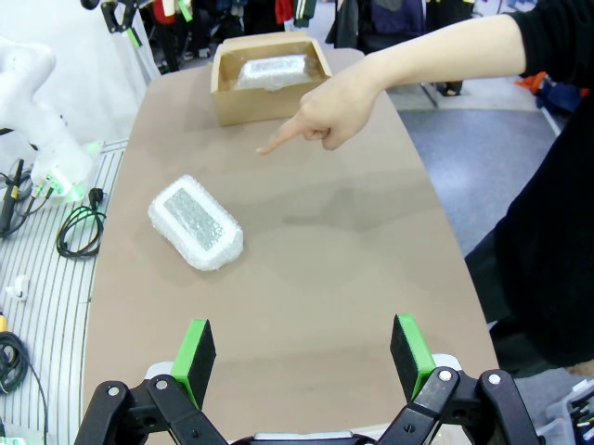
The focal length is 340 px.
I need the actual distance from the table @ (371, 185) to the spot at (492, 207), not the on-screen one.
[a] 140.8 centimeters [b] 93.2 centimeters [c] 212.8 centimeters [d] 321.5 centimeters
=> [a] 140.8 centimeters
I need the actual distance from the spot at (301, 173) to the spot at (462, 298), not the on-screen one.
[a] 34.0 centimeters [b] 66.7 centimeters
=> [a] 34.0 centimeters
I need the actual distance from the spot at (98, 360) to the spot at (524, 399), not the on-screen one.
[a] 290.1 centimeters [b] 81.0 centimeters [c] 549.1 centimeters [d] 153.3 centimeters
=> [d] 153.3 centimeters
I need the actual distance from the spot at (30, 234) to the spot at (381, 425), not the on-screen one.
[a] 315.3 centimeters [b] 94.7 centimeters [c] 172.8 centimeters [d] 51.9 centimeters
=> [b] 94.7 centimeters
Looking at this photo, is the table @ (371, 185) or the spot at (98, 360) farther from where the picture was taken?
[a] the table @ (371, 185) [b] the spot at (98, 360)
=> [a] the table @ (371, 185)
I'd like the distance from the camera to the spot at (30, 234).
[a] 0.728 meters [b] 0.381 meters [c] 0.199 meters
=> [a] 0.728 meters
